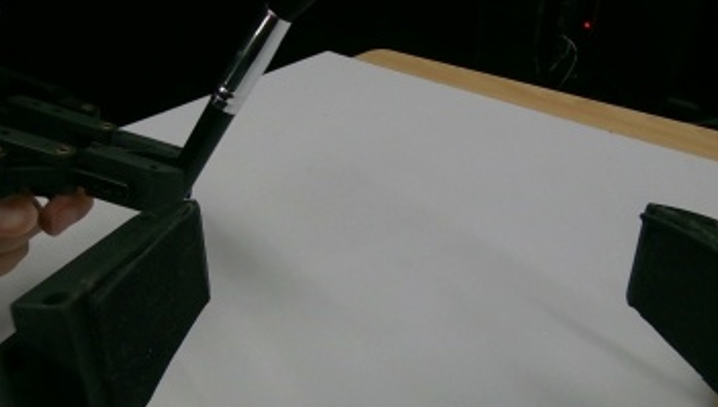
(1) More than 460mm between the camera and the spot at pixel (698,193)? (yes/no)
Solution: no
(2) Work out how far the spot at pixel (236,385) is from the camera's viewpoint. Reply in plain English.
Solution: Looking through the camera, the spot at pixel (236,385) is about 225mm away.
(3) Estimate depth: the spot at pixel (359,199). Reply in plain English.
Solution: As far as I can tell, the spot at pixel (359,199) is 342mm from the camera.
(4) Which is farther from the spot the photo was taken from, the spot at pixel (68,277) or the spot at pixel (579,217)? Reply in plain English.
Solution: Between the spot at pixel (68,277) and the spot at pixel (579,217), the more distant from the lens is the spot at pixel (579,217).
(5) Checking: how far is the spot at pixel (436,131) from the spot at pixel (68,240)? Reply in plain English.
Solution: Taking depth into account, the spot at pixel (436,131) and the spot at pixel (68,240) are 312mm apart.
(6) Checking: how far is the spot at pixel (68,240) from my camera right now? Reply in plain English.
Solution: The distance from the camera to the spot at pixel (68,240) comes out to 335mm.
